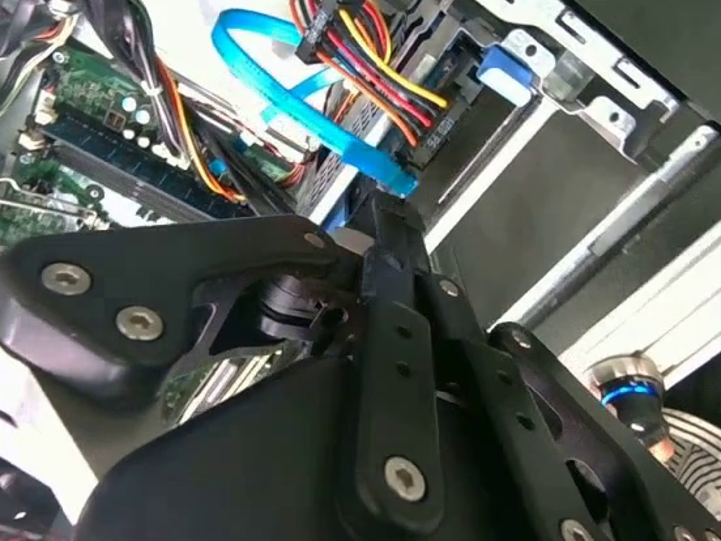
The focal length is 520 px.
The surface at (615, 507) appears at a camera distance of 9 cm.
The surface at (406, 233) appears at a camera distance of 14 cm.
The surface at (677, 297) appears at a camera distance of 41 cm.
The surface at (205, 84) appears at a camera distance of 31 cm.
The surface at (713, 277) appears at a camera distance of 40 cm.
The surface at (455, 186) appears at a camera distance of 18 cm.
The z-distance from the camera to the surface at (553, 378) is 11 cm.
